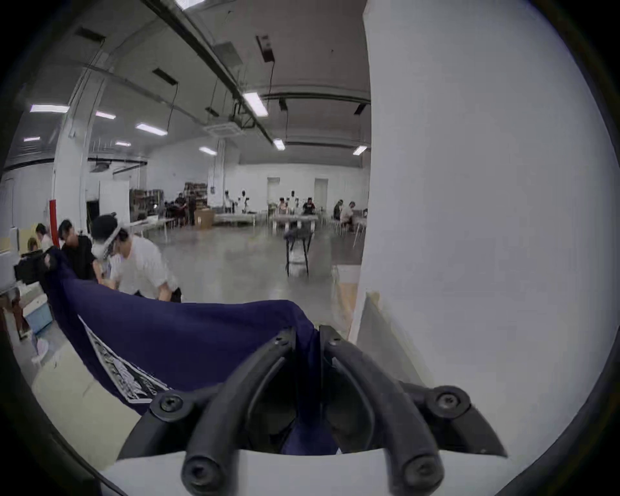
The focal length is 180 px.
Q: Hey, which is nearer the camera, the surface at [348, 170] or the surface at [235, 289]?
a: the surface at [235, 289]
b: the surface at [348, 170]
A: a
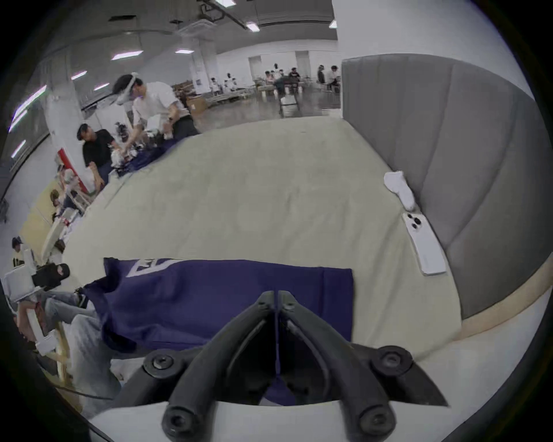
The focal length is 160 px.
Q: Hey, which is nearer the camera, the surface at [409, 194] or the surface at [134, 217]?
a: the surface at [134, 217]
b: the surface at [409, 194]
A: b
